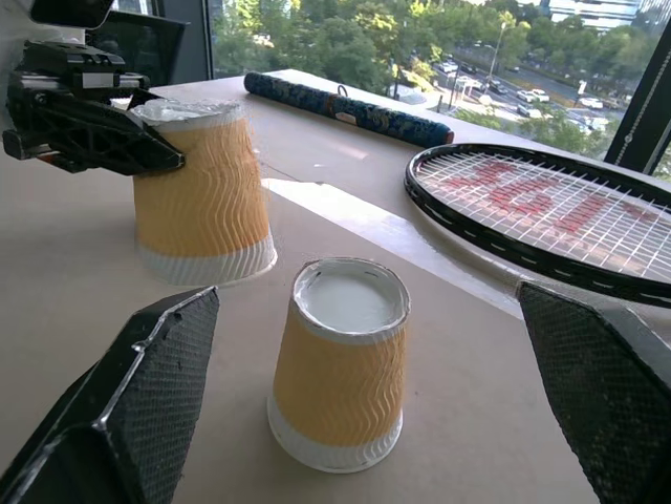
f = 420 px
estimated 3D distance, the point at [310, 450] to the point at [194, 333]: 134 millimeters.
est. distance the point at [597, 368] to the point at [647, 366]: 11 millimeters.
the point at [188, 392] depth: 81 millimeters.
